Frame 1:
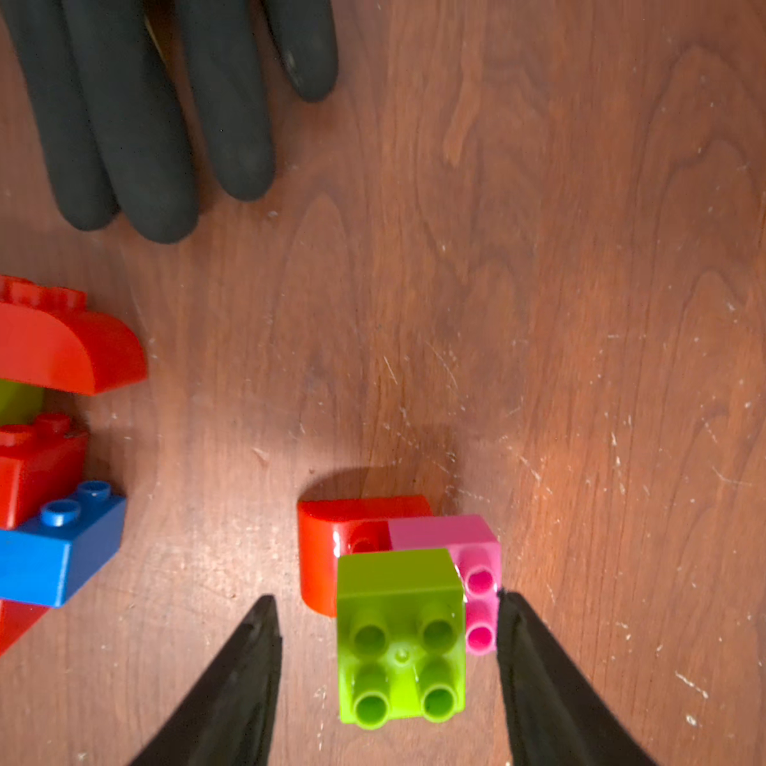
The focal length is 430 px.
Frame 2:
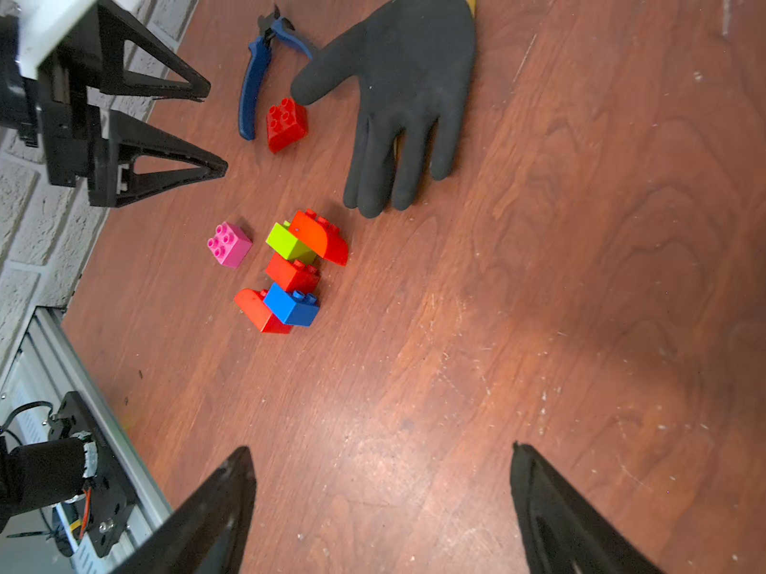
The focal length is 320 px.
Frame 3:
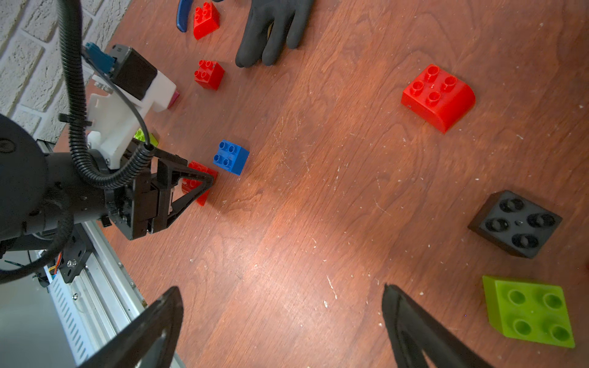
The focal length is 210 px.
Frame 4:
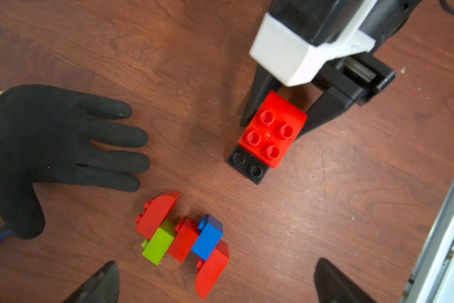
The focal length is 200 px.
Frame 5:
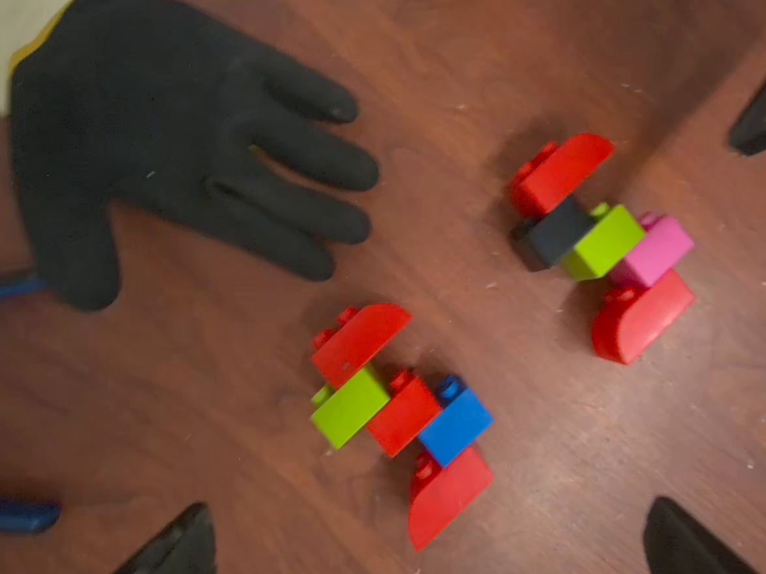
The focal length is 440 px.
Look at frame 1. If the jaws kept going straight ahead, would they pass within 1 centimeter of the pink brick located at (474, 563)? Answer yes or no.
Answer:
No.
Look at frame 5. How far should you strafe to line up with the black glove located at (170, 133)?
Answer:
Left: 12.7 centimeters.
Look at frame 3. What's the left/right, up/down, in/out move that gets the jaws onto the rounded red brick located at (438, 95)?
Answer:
Right: 12.8 centimeters, up: 7.0 centimeters, forward: 12.3 centimeters.
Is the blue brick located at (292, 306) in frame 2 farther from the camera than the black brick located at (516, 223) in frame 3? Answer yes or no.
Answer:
Yes.
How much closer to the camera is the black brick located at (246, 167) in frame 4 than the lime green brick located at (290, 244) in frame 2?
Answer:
8.8 centimeters.
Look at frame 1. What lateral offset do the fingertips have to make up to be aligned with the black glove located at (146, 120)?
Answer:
Left: 7.1 centimeters.
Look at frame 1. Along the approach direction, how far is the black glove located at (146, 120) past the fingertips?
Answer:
7.6 centimeters.
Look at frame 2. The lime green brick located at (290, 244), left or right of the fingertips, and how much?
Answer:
Left: 8.1 centimeters.
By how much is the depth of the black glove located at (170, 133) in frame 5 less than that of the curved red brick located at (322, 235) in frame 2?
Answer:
4.7 centimeters.
